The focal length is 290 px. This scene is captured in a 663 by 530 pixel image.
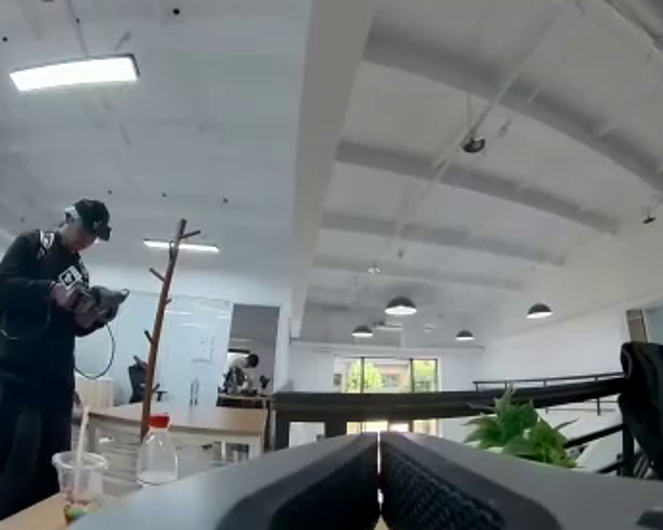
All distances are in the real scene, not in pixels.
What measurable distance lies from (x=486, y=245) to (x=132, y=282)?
6.985 m

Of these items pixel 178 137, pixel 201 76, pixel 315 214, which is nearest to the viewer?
pixel 315 214

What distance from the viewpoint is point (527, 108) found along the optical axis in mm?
2419

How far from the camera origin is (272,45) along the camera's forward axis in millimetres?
2355

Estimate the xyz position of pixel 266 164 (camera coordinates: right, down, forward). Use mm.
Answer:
(-885, -1357, 3919)

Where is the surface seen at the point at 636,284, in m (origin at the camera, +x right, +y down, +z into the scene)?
(6.015, 0.229, 3.929)

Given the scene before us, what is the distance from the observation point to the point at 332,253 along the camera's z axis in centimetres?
599.6

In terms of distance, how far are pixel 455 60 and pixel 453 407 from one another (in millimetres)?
2858

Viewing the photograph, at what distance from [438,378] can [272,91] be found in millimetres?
6221

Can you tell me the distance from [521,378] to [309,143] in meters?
6.579

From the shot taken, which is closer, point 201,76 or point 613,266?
point 201,76

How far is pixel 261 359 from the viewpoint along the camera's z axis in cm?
541.7

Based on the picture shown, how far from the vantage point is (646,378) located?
2.331 feet

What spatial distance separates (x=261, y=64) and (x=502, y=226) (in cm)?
450.8

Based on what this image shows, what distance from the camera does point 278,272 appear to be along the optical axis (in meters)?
5.919

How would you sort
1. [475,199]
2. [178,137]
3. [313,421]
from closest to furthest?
[313,421]
[178,137]
[475,199]

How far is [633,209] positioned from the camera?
358.2 centimetres

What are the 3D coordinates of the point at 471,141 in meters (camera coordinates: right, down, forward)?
(1.125, -1.056, 2.176)

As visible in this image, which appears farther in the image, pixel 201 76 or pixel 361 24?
pixel 201 76

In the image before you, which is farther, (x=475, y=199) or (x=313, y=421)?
(x=475, y=199)

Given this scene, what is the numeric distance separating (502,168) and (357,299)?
4.195 meters

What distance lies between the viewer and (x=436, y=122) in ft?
9.979

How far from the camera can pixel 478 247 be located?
514.4cm
